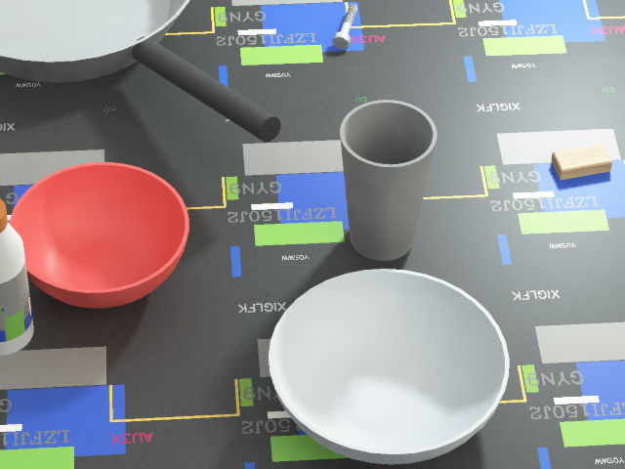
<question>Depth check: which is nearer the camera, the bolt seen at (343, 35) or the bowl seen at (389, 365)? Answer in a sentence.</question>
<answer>Of the bolt seen at (343, 35) and the bowl seen at (389, 365), the camera is closer to the bowl.</answer>
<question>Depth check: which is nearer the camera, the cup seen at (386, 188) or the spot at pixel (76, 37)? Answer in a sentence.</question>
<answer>Of the cup seen at (386, 188) and the spot at pixel (76, 37), the camera is closer to the cup seen at (386, 188).</answer>
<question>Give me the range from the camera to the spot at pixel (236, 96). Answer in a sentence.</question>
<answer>The camera is separated from the spot at pixel (236, 96) by 5.3 feet.</answer>
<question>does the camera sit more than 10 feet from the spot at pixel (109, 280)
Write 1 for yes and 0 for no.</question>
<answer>0</answer>
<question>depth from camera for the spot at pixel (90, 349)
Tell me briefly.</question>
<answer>The spot at pixel (90, 349) sits 5.0 feet from the camera.</answer>
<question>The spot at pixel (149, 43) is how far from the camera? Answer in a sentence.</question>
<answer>The camera is separated from the spot at pixel (149, 43) by 5.6 feet.</answer>
